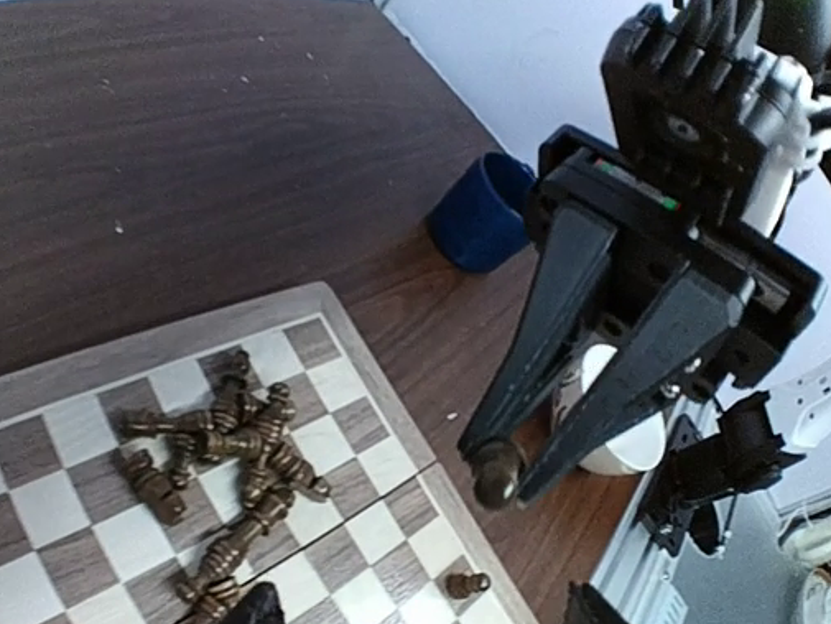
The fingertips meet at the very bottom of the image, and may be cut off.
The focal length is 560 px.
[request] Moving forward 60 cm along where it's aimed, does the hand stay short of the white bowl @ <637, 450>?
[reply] No
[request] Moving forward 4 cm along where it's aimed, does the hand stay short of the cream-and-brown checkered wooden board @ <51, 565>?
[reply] Yes
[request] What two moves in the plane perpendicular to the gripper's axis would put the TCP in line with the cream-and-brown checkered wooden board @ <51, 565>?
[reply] Left: 16.6 cm, down: 9.0 cm
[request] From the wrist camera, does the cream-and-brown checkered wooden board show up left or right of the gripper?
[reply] Left
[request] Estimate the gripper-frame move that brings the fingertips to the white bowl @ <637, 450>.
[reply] Right: 18.1 cm, down: 19.1 cm, forward: 29.6 cm
